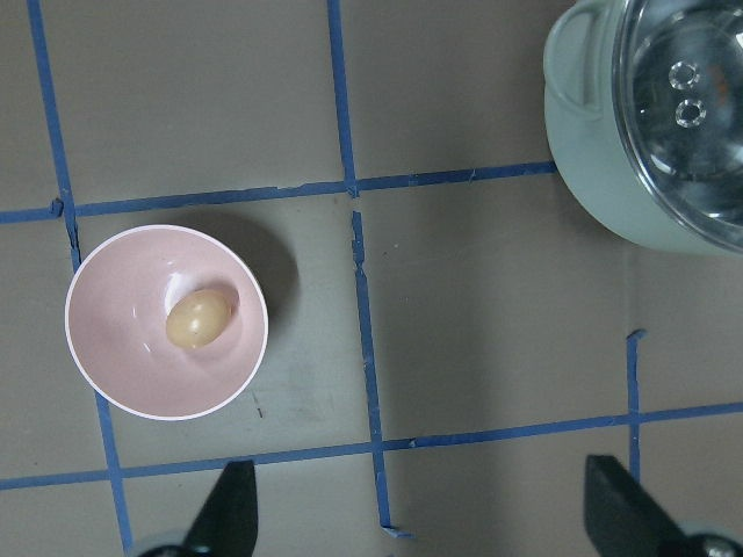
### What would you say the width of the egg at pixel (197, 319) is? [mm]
Maybe 55 mm.

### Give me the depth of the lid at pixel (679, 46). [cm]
Somewhere near 40.7 cm.

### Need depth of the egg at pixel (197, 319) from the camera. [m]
0.427 m or so.

